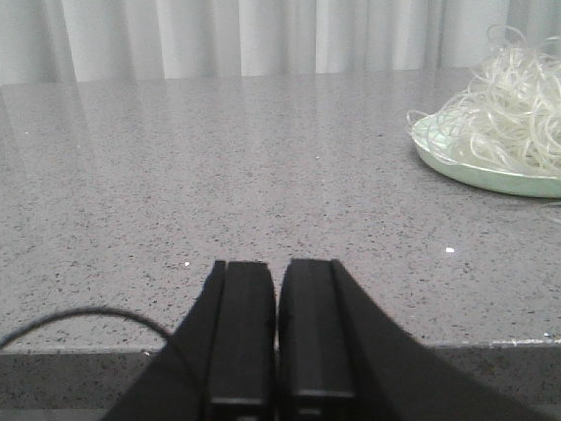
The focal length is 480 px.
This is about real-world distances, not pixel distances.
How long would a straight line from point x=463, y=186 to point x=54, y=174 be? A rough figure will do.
36 cm
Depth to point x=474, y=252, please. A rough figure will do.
30 cm
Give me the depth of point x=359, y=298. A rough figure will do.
10 cm
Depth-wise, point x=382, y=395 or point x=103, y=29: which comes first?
point x=382, y=395
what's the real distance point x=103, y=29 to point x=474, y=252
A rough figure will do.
73 cm
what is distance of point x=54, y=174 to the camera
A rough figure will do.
45 cm
